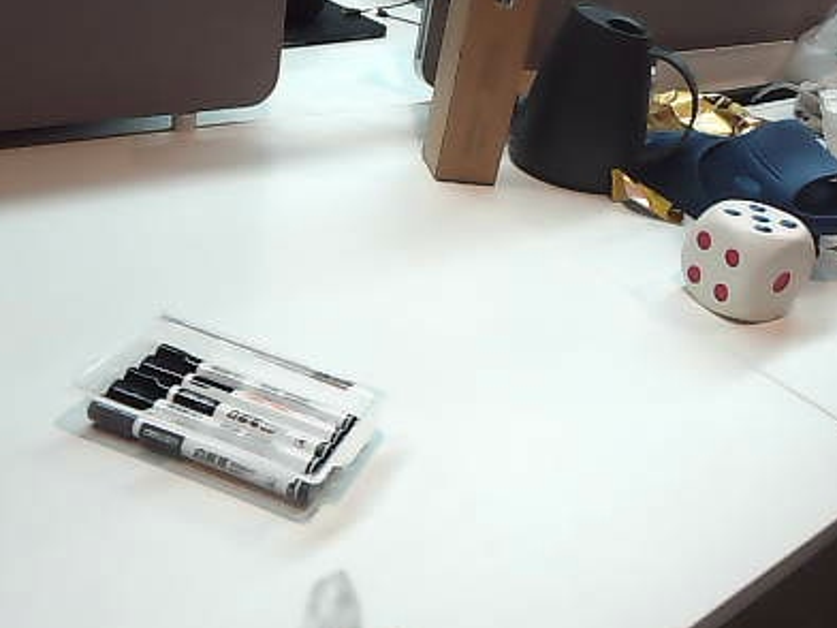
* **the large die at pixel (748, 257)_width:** 0.107 m
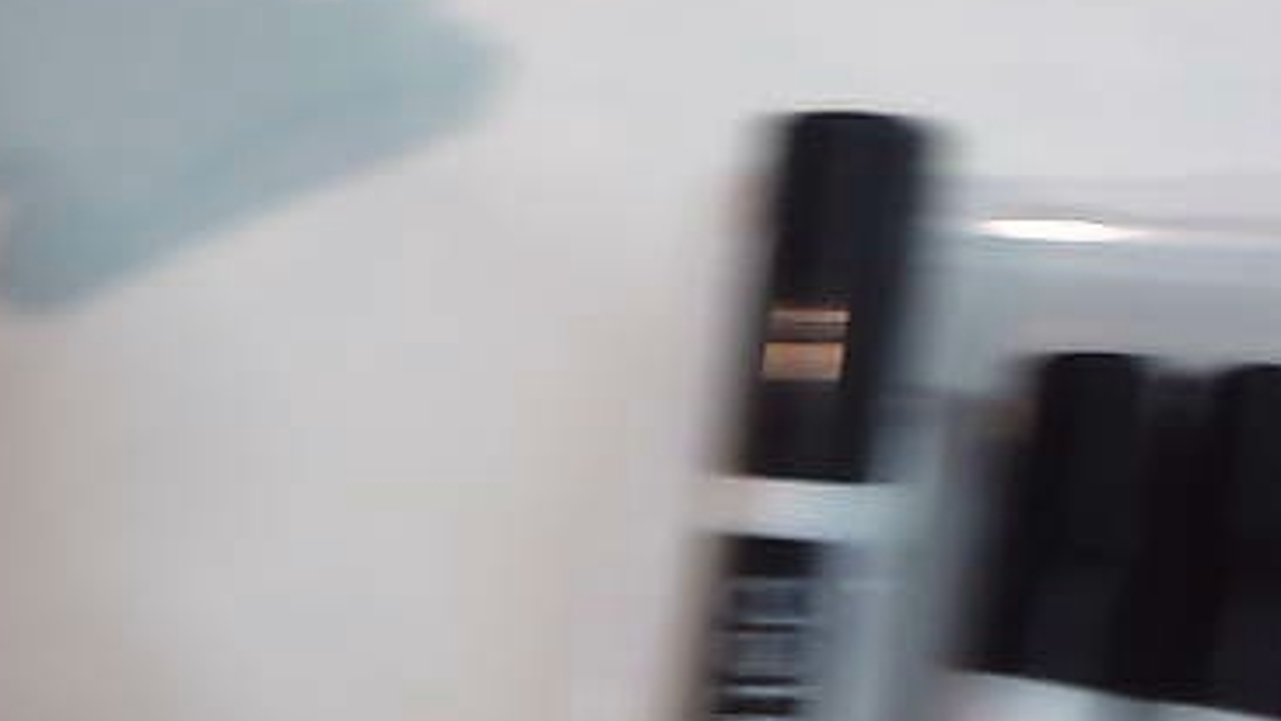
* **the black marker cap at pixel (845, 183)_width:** 0.014 m
